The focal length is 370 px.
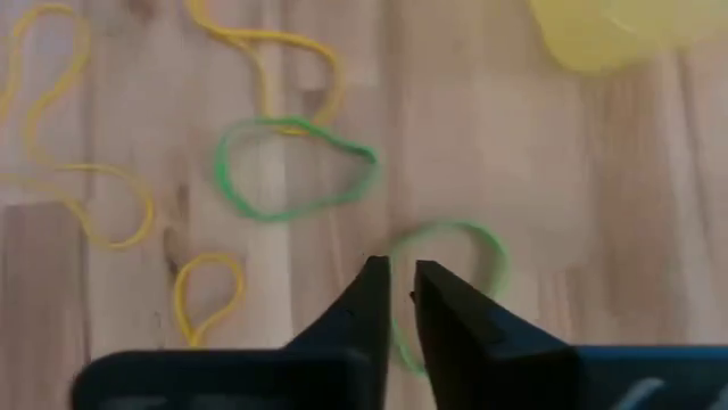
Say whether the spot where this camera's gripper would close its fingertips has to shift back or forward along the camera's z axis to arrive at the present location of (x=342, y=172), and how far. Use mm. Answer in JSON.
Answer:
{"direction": "forward", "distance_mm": 54}

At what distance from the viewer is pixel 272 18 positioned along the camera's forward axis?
17.1cm

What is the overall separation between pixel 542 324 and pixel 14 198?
0.787ft

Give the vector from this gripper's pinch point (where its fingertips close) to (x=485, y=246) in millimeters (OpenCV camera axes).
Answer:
(38, -1, 48)

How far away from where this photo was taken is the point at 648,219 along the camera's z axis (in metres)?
0.156

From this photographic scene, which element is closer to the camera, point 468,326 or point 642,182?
point 468,326

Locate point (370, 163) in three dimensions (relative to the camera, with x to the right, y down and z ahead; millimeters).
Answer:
(0, -19, 163)

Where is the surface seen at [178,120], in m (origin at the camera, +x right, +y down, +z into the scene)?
(-0.088, -0.039, 0.168)

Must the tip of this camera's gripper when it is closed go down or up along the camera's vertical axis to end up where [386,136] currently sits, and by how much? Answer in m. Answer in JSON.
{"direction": "up", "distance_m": 0.049}

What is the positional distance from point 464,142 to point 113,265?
16.4 centimetres

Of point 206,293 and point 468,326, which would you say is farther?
point 206,293

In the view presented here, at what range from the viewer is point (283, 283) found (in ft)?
0.521

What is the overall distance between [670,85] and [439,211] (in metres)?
0.116

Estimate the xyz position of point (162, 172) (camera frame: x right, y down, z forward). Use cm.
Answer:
(-9.4, -1.5, 16.6)

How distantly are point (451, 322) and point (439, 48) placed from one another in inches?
5.30

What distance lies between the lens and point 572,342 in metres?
0.152

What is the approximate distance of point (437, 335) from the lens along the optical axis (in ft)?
0.262

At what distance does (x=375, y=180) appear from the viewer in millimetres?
162

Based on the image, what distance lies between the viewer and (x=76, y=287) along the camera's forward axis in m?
0.162

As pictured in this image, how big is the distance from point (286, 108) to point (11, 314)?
151mm

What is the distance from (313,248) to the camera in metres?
0.160

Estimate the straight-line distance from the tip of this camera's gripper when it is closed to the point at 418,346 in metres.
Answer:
0.061

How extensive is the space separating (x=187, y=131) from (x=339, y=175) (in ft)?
0.239

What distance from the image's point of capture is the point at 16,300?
0.531ft
